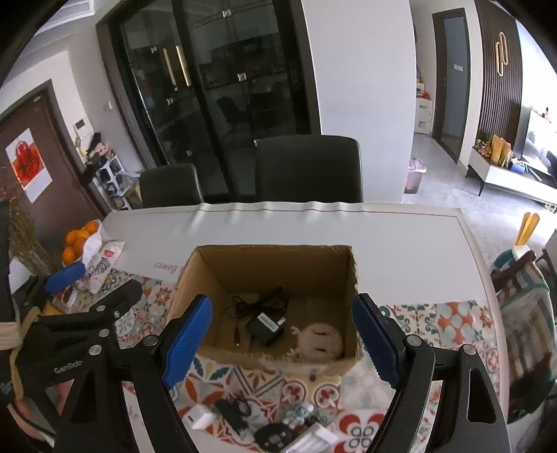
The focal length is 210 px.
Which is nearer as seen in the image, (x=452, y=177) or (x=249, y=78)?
(x=249, y=78)

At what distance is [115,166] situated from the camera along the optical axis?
154.2 centimetres

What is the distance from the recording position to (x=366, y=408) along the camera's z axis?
0.238 m

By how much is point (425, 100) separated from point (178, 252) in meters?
3.673

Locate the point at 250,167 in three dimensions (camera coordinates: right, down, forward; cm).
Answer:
(-24.7, -57.2, 162.6)

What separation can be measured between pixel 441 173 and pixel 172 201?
2.528m

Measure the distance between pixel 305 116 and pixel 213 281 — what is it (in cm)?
123.8

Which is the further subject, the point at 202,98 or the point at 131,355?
the point at 202,98

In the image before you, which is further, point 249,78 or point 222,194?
point 222,194

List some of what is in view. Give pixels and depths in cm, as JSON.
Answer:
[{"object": "open brown cardboard box", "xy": [216, 265], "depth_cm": 34.0}]

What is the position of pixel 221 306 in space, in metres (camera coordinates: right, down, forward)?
(-0.115, 0.127, 0.388)

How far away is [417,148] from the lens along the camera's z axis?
2270 mm

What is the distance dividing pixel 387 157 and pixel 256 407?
4.780 ft

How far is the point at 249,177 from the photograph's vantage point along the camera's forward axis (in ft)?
5.575

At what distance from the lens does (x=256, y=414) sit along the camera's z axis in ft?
0.853

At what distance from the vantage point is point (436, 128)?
2.376m

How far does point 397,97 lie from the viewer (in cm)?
90.6

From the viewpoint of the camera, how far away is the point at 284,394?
280 millimetres
